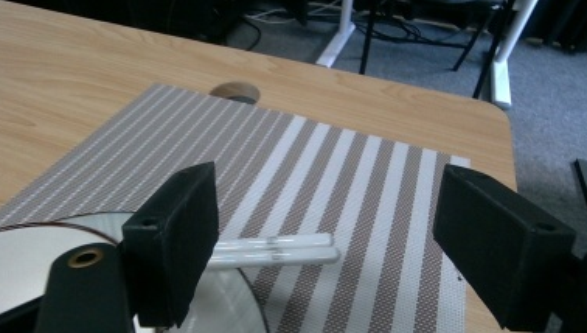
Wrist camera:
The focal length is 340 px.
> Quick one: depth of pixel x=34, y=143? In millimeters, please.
Somewhere near 274 millimeters.
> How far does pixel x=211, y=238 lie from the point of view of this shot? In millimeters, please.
Roughly 91 millimeters.
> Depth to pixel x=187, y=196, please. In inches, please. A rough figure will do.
Looks like 3 inches.
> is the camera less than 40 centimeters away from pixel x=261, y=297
yes
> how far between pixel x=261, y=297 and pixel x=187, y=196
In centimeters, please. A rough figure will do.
13 centimeters
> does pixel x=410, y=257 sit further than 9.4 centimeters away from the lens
yes
